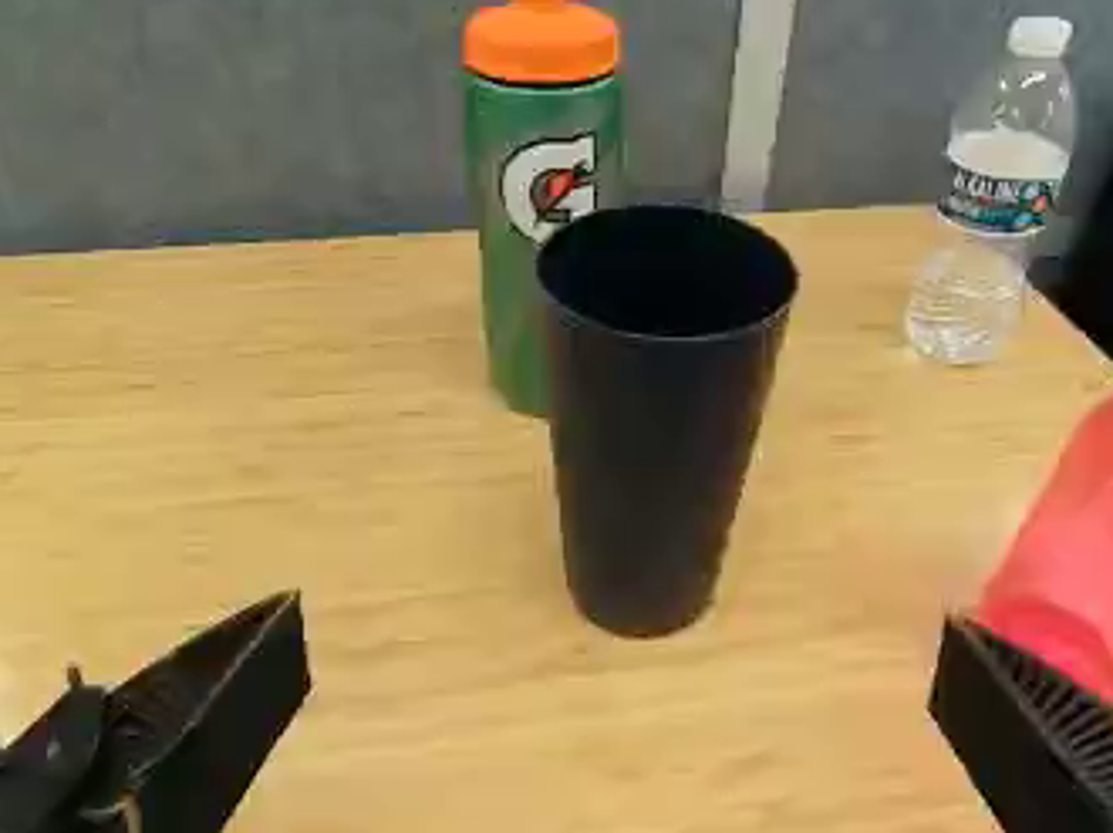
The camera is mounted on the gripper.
How long is the black cup at (x=666, y=295), measured along its longest visible side? Reply in plain English.

I'd guess 17.8 centimetres.

How wide is the black cup at (x=666, y=295) from the gripper's point of view? Reply in plain English.

Somewhere near 7.4 centimetres.

Where along the depth axis is the green bottle at (x=544, y=116), counting from the camera? Reply in plain English.

35.4 centimetres from the camera.

Checking: how far is the black cup at (x=666, y=295) from my camera right now? Reply in plain English.

32.5 centimetres from the camera.

